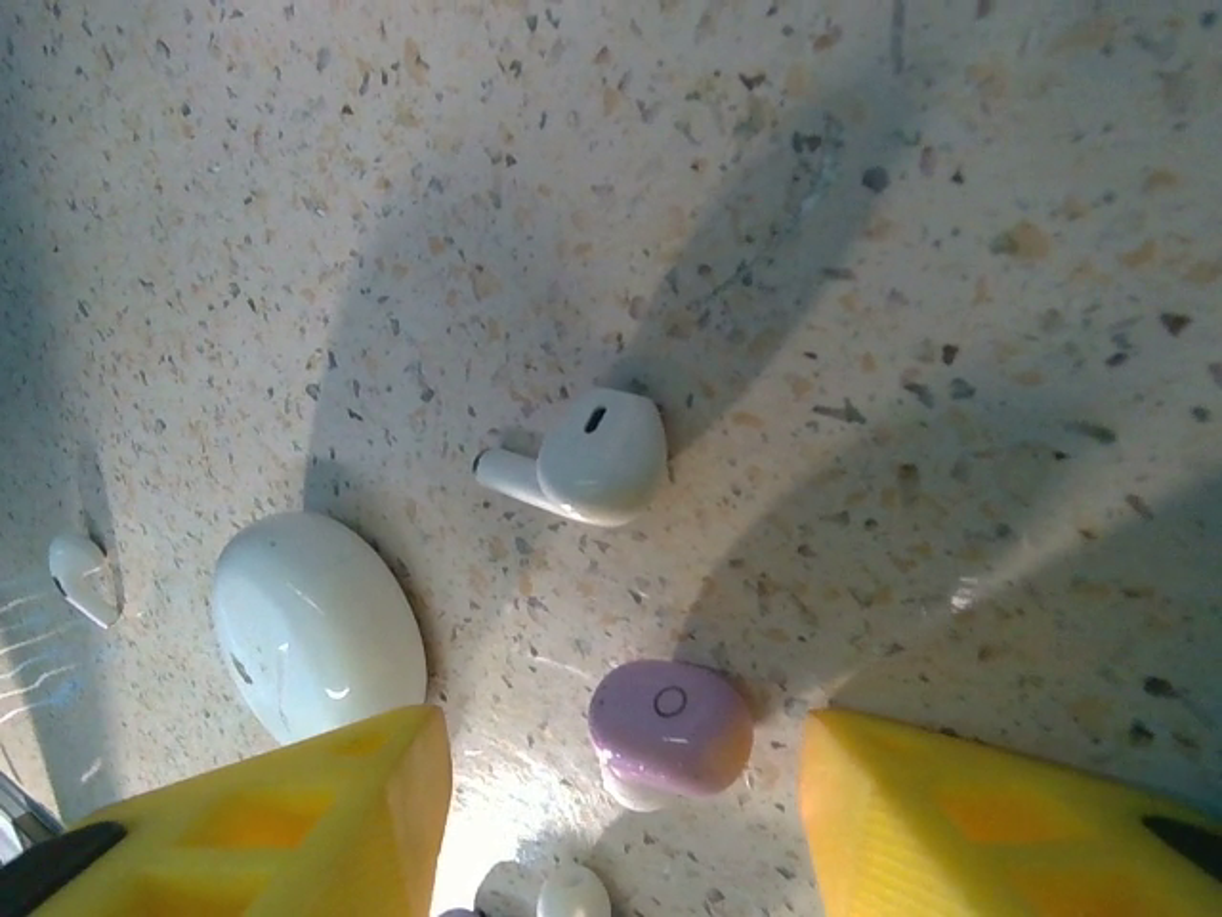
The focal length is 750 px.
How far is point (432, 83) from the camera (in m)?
0.097
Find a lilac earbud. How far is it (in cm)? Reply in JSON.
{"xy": [669, 726], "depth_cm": 8.9}
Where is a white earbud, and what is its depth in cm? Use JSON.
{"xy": [581, 457], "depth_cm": 8.6}
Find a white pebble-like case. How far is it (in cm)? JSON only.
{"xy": [316, 619], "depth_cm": 12.3}
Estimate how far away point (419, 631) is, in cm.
13.2
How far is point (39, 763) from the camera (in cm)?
41.3
